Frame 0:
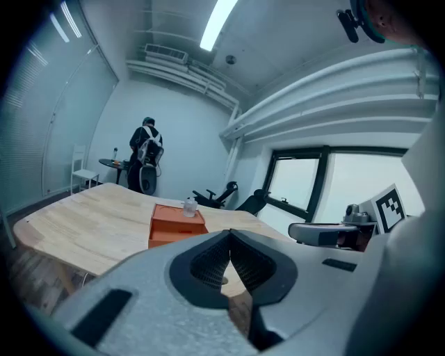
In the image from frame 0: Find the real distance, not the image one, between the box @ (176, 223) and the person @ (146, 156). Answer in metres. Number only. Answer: 1.42
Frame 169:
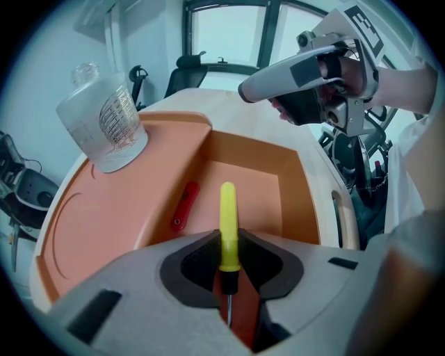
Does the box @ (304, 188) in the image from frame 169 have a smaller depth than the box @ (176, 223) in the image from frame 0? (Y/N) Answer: Y
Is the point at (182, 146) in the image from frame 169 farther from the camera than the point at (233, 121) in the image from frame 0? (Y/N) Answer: N
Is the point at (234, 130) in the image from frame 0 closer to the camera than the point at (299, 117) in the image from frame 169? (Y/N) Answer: N
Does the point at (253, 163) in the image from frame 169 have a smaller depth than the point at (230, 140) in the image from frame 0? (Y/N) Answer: Y
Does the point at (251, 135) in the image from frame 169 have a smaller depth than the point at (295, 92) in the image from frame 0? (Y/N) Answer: Y
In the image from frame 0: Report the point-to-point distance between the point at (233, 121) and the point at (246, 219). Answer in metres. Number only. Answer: 1.62
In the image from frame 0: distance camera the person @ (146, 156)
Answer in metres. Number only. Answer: 1.33
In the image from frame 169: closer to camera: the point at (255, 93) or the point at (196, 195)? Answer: point at (255, 93)
